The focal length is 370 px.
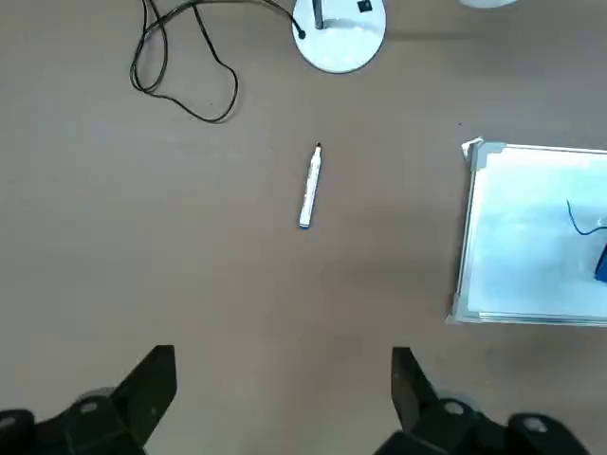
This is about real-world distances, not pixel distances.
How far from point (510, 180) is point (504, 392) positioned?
0.38 metres

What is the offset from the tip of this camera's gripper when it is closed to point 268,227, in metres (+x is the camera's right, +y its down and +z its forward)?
(-0.050, -0.058, 0.441)

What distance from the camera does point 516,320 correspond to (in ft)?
2.03

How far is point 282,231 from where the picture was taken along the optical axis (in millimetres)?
598

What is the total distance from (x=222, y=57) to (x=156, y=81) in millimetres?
107

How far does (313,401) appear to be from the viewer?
0.65 metres

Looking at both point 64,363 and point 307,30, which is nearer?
point 307,30

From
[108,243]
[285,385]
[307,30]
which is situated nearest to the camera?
[307,30]

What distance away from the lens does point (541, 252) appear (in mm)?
603

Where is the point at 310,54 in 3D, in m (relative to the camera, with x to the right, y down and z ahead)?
(0.008, -0.268, 0.549)

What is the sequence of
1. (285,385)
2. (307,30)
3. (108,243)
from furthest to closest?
1. (285,385)
2. (108,243)
3. (307,30)

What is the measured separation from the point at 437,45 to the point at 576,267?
43.0 cm

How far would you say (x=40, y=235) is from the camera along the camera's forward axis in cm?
59.3

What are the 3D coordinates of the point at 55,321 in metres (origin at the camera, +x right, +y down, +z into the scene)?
(-0.422, 0.151, 0.617)

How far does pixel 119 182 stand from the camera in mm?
582

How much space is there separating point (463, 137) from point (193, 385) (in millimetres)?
612

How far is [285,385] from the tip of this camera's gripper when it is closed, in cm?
53.0

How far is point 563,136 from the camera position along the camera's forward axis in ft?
1.90

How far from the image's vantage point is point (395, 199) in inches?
23.33

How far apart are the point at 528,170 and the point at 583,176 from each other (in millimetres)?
92

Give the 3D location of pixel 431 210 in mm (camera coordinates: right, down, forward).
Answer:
(204, -35, 596)

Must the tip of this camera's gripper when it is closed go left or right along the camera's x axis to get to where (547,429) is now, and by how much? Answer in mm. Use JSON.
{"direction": "right", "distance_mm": 66}

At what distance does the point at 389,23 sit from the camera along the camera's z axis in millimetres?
550

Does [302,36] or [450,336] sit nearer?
[302,36]

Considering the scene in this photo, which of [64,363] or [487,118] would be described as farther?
[64,363]

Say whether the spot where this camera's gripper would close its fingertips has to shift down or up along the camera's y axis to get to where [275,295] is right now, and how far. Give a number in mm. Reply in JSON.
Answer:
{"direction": "down", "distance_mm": 54}

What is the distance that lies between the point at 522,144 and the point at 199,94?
51.2cm
